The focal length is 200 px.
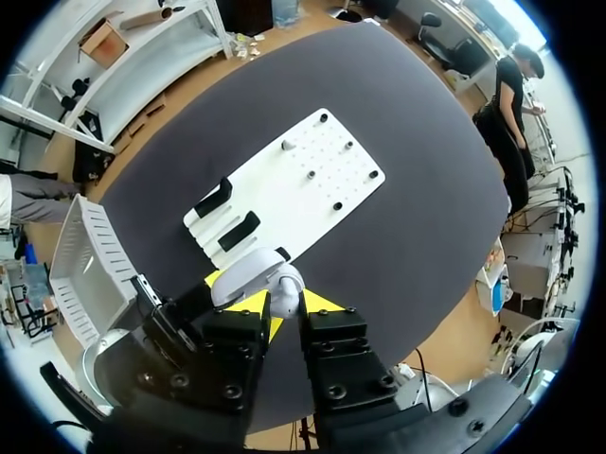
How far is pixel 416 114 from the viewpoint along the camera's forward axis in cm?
30.9

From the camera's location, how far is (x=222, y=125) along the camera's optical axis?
11.77 inches

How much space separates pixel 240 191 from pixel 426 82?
0.500 meters

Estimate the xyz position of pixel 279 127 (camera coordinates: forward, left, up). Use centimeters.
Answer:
(30.1, 1.9, 15.2)

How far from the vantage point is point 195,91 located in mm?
1037

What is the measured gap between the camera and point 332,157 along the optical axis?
0.295 meters

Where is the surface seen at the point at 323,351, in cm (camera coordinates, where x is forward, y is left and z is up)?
(6.6, -1.3, -5.2)

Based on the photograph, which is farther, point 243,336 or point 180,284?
point 180,284

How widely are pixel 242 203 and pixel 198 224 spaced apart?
0.258 ft

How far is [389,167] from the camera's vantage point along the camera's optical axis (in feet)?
0.994

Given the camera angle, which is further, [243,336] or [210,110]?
[210,110]

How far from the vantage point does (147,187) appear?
29.3 cm

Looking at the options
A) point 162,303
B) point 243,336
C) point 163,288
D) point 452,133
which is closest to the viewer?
point 243,336

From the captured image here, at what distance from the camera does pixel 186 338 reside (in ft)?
0.410

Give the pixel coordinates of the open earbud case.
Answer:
[264, 279]

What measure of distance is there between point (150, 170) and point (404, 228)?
0.464 meters

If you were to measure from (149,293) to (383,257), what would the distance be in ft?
1.037

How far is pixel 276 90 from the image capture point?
30.3cm
